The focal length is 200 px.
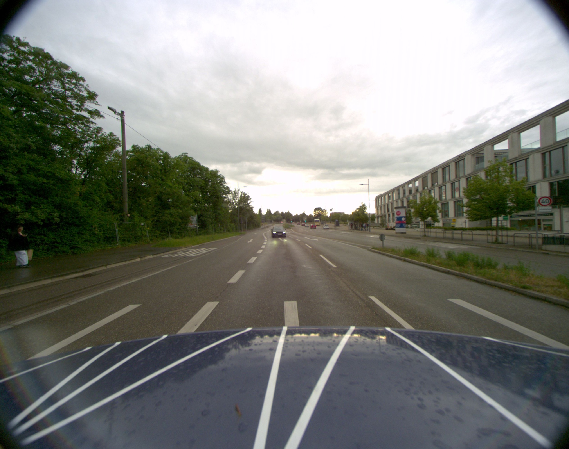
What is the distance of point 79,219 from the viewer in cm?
1250

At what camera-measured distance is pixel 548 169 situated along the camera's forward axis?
24897 millimetres

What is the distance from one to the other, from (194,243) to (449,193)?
2005 inches

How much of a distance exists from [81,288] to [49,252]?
8.56 meters

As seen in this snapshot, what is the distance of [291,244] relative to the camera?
623 inches

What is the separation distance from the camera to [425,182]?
173 feet

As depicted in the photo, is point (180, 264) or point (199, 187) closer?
point (180, 264)

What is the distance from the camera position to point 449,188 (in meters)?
42.9

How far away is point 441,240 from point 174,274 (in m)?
22.4

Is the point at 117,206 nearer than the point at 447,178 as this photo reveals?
Yes

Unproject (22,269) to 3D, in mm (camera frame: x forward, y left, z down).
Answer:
(7907, 10434, 1673)

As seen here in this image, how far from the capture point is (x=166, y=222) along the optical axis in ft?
71.3

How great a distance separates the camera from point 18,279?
6689 mm

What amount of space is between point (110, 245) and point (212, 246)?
7132 mm

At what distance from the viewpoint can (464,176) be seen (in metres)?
38.5

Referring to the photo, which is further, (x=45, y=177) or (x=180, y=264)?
(x=45, y=177)

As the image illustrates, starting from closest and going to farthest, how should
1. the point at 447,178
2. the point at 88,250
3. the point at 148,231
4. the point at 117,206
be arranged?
the point at 88,250
the point at 117,206
the point at 148,231
the point at 447,178

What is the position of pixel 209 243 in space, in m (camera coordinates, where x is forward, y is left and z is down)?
(20.36, 7.71, 1.69)

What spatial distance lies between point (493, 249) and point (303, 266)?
14626mm

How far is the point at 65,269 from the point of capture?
26.8 ft

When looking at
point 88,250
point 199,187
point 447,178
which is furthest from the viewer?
point 447,178

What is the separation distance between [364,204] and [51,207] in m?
46.3

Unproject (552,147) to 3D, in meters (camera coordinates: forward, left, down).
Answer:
(24.32, -32.47, -9.68)
